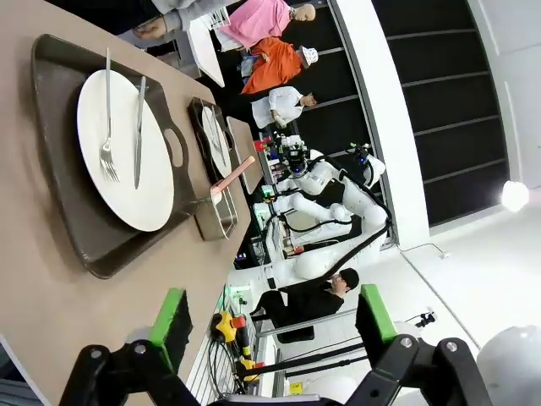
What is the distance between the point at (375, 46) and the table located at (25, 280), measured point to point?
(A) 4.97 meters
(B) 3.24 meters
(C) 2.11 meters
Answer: A
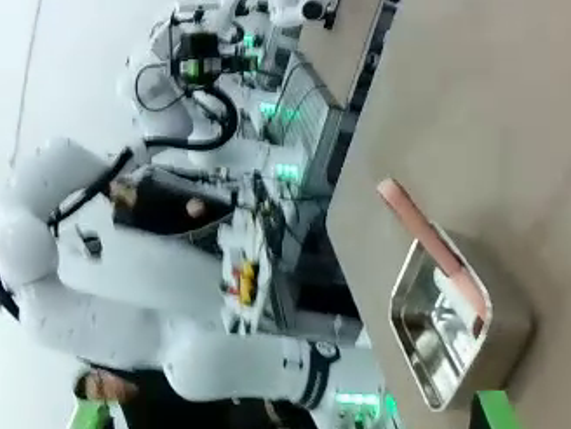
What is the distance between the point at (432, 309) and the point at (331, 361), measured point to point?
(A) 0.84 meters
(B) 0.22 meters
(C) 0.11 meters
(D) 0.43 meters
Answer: D
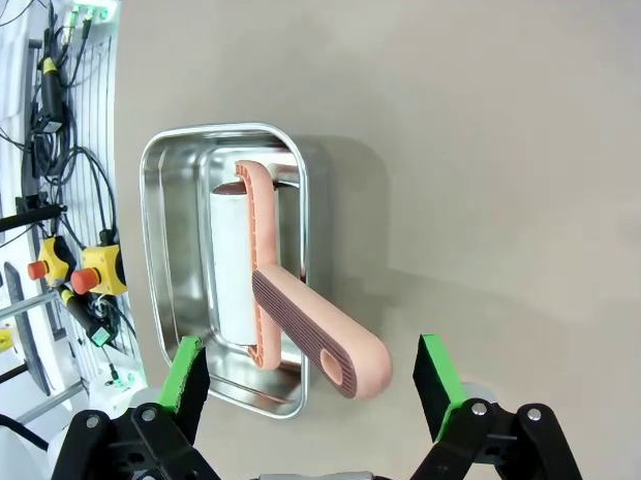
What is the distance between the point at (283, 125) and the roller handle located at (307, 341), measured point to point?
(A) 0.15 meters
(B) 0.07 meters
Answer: A
